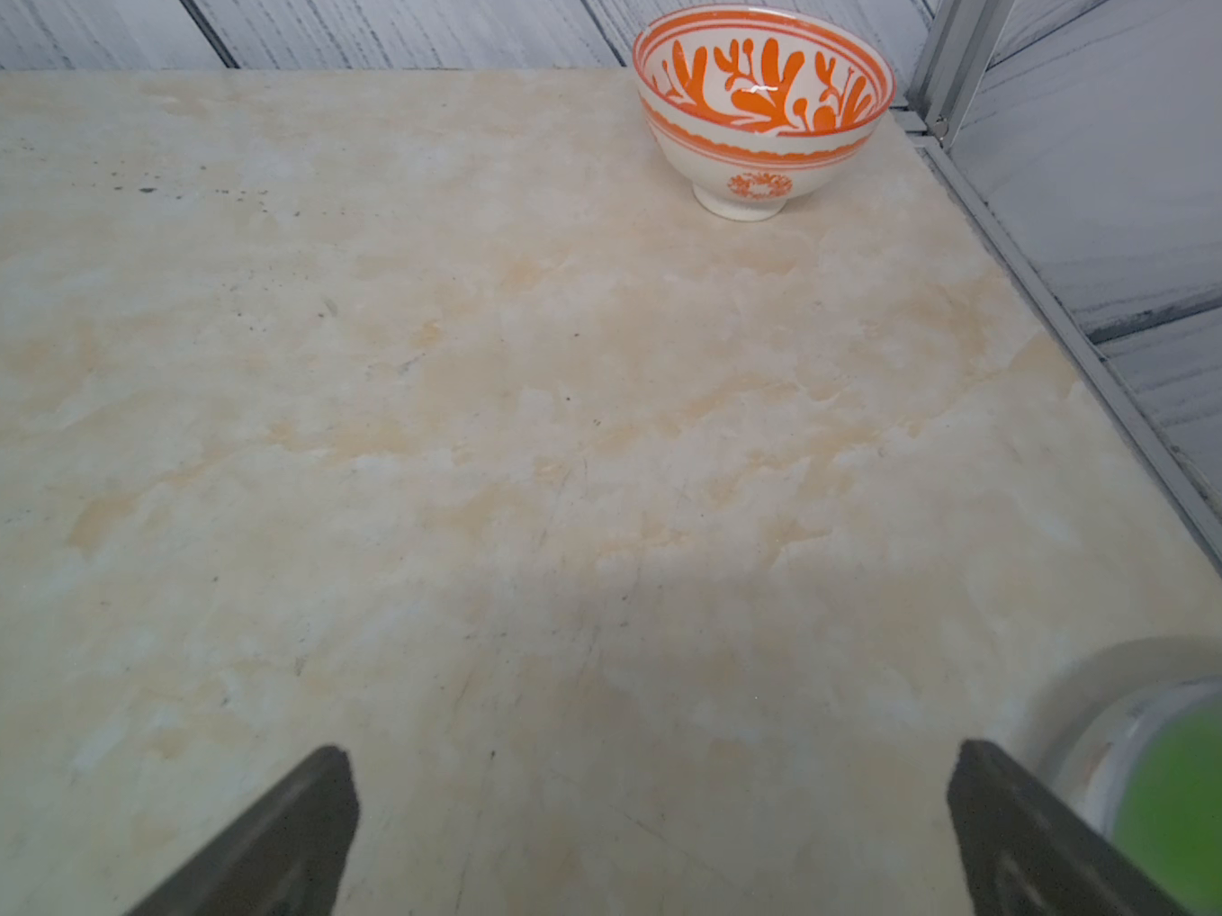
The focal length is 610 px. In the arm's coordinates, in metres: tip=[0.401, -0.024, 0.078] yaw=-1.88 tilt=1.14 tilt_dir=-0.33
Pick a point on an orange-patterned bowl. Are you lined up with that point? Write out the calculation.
Orange-patterned bowl: at (765, 88)
Where the gripper would land, going straight down: (641, 812)
Error right in the picture: about 0.053 m
Error up in the picture: about 0.291 m
Picture right, in the arm's axes = (cos(yaw), sin(yaw)) = (cos(-1.88), sin(-1.88)) = (-0.304, -0.953)
Picture up, in the arm's axes = (-sin(yaw), cos(yaw)) = (0.953, -0.304)
Move = error right * picture right + error up * picture up = 0.053 * (-0.304, -0.953) + 0.291 * (0.953, -0.304) = (0.261, -0.139) m
Goal = tip + move = (0.401, -0.024) + (0.261, -0.139) = (0.662, -0.163) m
Distance to move = sqrt(0.261^2 + (-0.139)^2) = 0.296 m
Lined up (within 0.02 m)? 0.296 >= 0.02, so no
